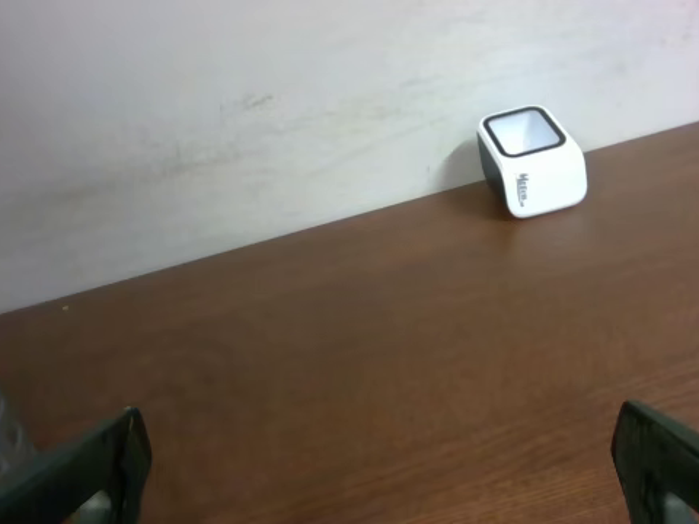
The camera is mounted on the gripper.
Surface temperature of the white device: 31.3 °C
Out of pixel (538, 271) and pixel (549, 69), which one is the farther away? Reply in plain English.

Of pixel (538, 271) and pixel (549, 69), the more distant from the viewpoint is pixel (549, 69).

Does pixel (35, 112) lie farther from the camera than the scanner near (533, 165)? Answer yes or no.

yes

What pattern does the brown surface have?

Wood grain

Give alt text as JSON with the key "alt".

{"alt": "A small white boxy device with a black-framed window on a brown wooden surface beside a pale wall"}

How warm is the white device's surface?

The white device's surface is at 31.3 °C.

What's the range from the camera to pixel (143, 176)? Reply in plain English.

Pixel (143, 176) has a depth from the camera of 0.600 m.

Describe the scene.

A small white and dark boxy device with a black-rimmed window on top sits on a brown wooden surface, next to a pale, slightly scuffed wall. Dark gripper fingers show at the bottom left and bottom right corners. Most of the wooden surface is empty.

